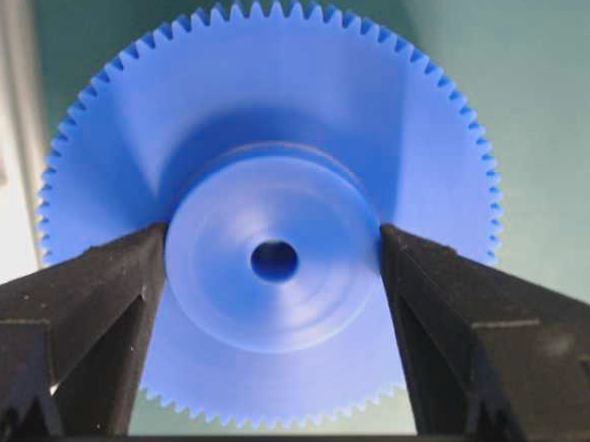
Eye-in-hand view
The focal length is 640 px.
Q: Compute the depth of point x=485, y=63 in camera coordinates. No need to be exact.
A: 0.20 metres
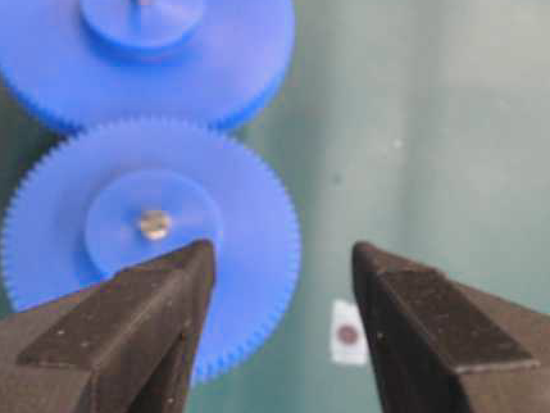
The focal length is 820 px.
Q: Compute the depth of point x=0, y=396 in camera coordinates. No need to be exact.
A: 0.09 metres
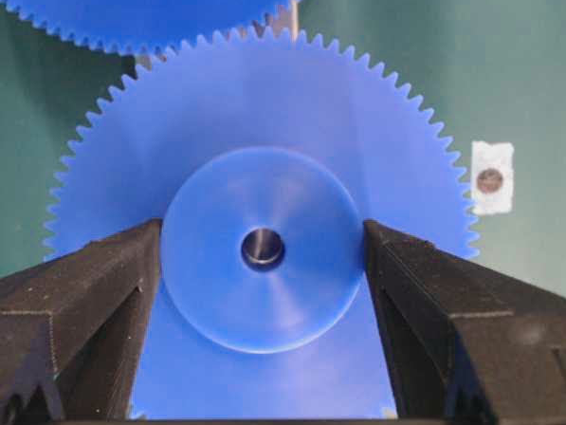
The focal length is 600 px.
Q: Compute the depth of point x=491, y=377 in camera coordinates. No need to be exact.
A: 0.09 metres
